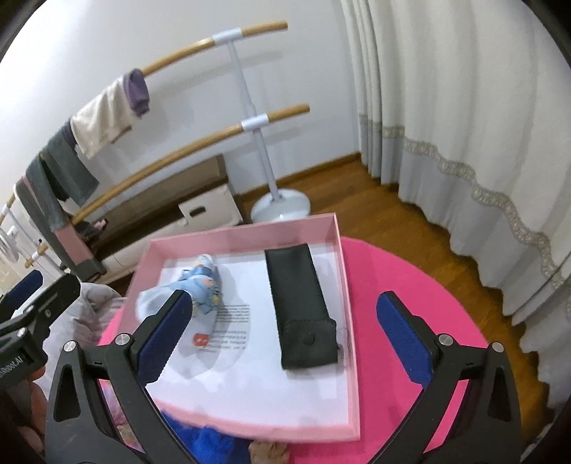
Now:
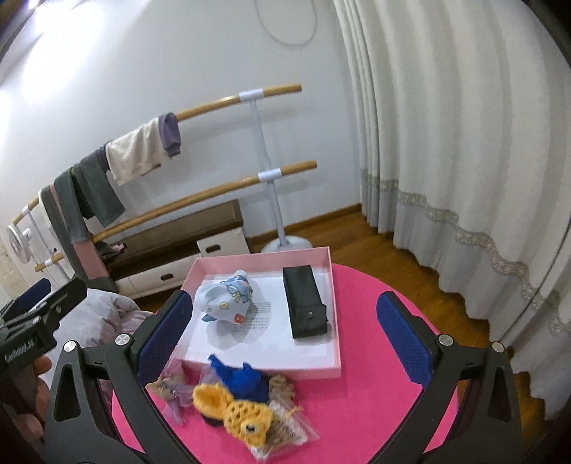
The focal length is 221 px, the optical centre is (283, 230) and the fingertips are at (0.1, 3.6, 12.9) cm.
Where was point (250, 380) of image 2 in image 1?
[219, 451]
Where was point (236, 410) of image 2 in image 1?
out of view
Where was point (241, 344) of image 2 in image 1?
[210, 372]
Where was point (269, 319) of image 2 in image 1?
[248, 334]
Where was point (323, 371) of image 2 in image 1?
[332, 430]
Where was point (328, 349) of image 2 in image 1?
[340, 386]
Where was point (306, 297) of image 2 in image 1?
[303, 304]
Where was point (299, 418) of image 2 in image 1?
out of view
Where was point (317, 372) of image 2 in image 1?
[323, 432]
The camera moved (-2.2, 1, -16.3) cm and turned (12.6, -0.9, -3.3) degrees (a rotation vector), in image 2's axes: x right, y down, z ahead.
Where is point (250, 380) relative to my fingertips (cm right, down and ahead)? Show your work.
Match in image 1: (219, 451)
Lens distortion: too large to triangulate
Depth by eye ≈ 22.5 cm
Right of the camera ≈ -4.0 cm
Down from the camera ≈ 18.6 cm
Offset = (right, down, depth) − fingertips = (-4.0, 18.6, 22.5) − (0.1, 3.6, 12.9) = (-4.1, 15.0, 9.6) cm
If I closed now, would that point be between the fingertips? no
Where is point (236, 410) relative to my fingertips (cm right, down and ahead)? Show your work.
Match in image 1: out of view, so can't triangulate
Depth by eye ≈ 18.0 cm
Right of the camera ≈ -5.2 cm
Down from the camera ≈ 20.1 cm
Offset = (right, down, depth) − fingertips = (-5.2, 20.1, 18.0) − (0.1, 3.6, 12.9) = (-5.3, 16.5, 5.1) cm
If I closed now, would that point be between the fingertips? no
